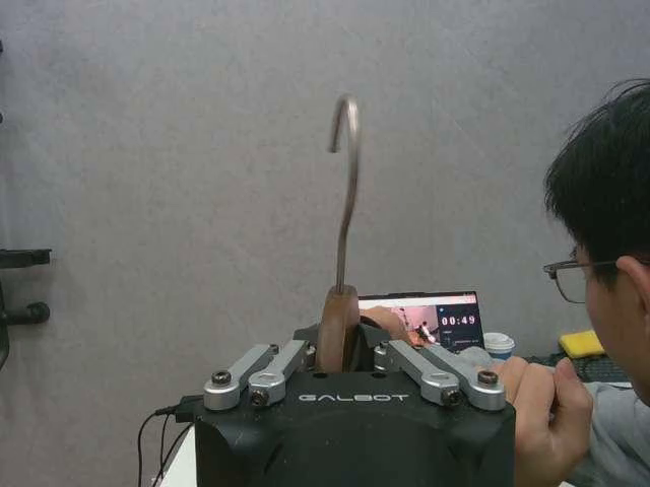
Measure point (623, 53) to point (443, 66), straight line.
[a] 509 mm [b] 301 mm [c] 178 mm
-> [a]
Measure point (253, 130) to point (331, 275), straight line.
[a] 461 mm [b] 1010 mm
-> [a]
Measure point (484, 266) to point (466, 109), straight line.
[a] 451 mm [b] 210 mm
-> [a]
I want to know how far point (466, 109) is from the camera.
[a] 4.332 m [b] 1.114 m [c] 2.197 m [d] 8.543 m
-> [b]
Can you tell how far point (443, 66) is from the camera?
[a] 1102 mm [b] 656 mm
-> [a]
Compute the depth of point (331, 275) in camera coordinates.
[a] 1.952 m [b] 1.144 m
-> [b]
